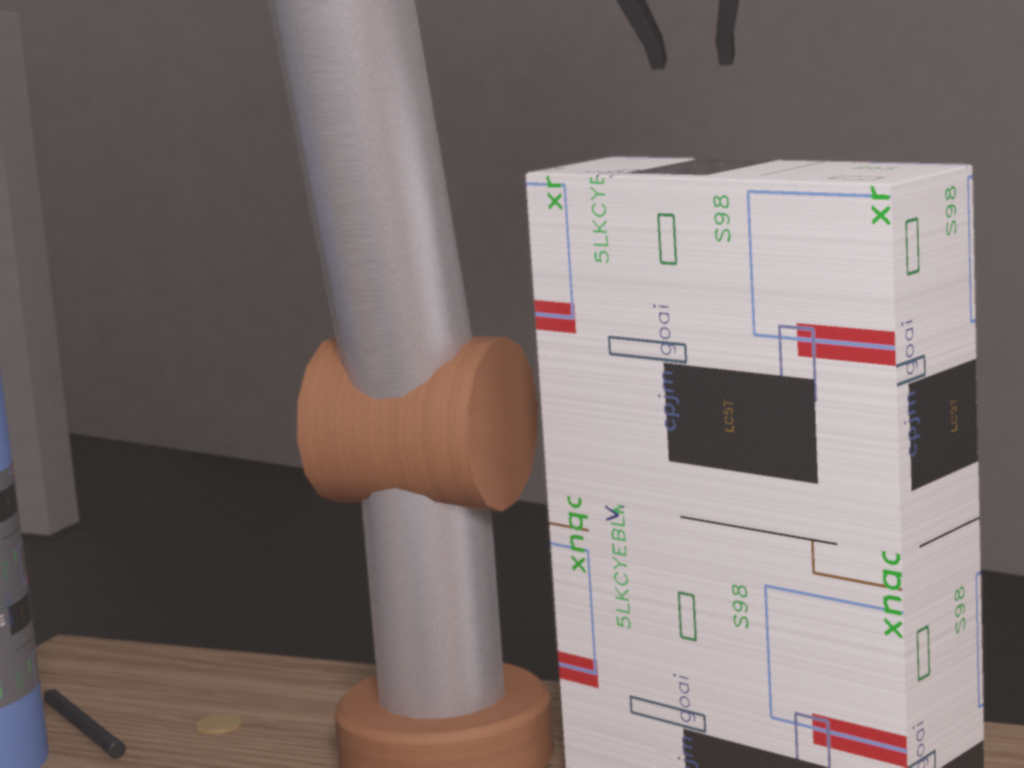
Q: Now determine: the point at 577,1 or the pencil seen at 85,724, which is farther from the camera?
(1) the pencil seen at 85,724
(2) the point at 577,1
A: 2
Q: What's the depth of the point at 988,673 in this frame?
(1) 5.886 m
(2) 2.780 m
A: 2
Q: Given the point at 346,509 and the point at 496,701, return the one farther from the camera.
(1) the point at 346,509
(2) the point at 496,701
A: 1
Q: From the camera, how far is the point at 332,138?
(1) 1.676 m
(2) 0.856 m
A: 2
